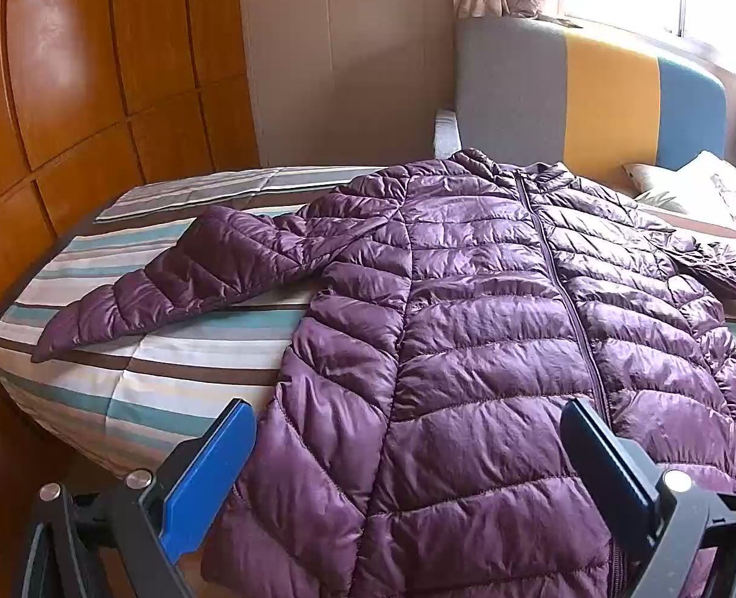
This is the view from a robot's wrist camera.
<question>Determine whether point x=305, y=204 is positioned at a distance of less than 8.9 inches from the camera.</question>
<answer>no</answer>
<question>which of point x=421, y=580 and the striped bed at pixel x=123, y=379 does the camera see from farther away</question>
<answer>the striped bed at pixel x=123, y=379</answer>
<question>Estimate the camera's range to the purple quilted puffer jacket at pixel x=467, y=379.</question>
<answer>8.6 inches</answer>
<question>Is point x=380, y=277 more than 30 inches from where the picture was taken?</question>
<answer>no</answer>
<question>camera to point x=477, y=531 distance pls</question>
<answer>6.0 inches</answer>
